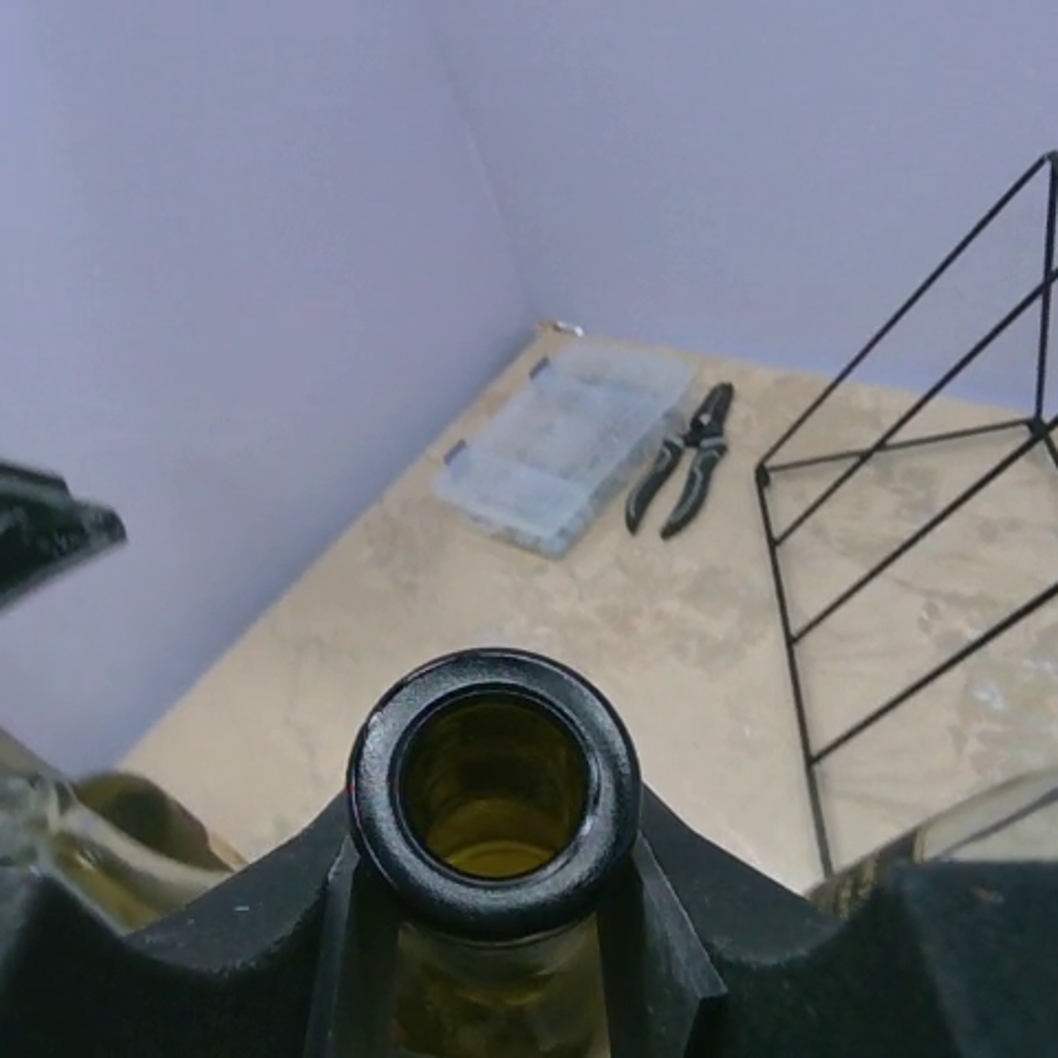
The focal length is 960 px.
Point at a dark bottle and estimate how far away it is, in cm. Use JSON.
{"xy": [492, 772], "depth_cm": 11.2}
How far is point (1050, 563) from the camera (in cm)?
59.7
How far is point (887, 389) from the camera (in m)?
0.758
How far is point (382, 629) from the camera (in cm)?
75.9
